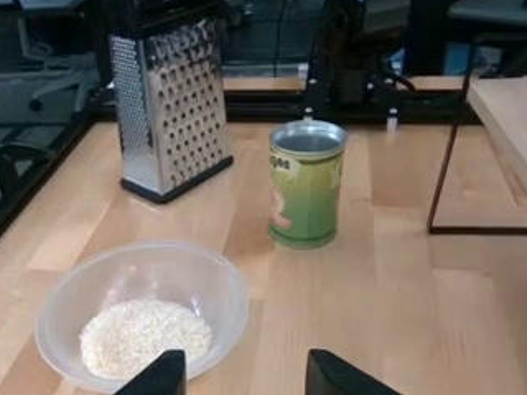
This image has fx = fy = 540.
To get the tool pointing straight at the green can, which way do I go and by how much? Measure in cm. A rough figure will do. Use a full sentence.
To aim the arm at the green can, jog it 9 cm to the right and 1 cm up.

How far to go forward till I'm level with the green can? Measure in cm. A rough figure will do. Use a full sentence.
The fingertips would draw even with the green can after a forward move of 40 cm.

